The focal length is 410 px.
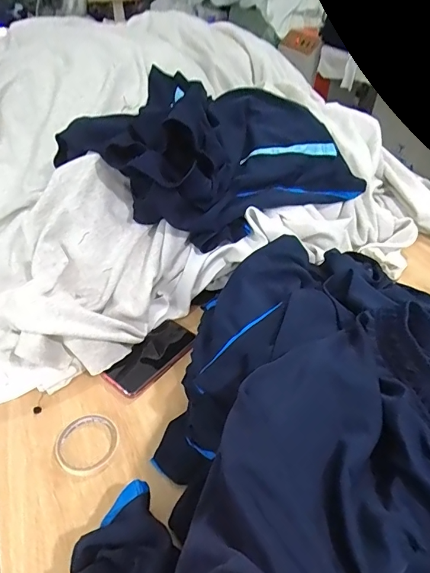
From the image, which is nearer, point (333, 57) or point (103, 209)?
point (103, 209)

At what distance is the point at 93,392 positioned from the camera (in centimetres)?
65.3

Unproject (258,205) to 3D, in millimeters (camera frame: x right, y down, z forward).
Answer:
(83, -155, 781)

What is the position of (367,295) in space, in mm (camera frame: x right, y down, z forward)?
(225, 13, 601)

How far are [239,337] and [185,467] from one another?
192mm

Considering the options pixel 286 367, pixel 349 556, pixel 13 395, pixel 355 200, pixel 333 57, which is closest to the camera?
pixel 349 556

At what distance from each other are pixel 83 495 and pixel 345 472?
36.0 centimetres

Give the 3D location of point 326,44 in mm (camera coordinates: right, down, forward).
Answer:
(627, -1363, 2290)

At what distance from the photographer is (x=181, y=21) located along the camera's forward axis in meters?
1.250

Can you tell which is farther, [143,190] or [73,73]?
[73,73]

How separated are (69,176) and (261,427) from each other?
53.4cm

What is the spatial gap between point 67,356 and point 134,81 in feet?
2.062

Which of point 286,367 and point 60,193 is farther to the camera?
point 60,193

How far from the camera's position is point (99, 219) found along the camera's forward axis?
690 mm

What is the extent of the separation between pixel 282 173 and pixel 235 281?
1.005 ft

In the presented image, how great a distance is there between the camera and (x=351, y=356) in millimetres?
452

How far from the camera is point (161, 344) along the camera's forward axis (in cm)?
79.2

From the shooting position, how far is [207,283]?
2.509ft

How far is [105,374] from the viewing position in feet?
2.166

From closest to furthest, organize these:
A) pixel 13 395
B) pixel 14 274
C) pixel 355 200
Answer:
pixel 13 395 < pixel 14 274 < pixel 355 200

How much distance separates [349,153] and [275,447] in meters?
0.726

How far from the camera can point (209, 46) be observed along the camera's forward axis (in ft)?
4.136

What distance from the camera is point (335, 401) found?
404 mm
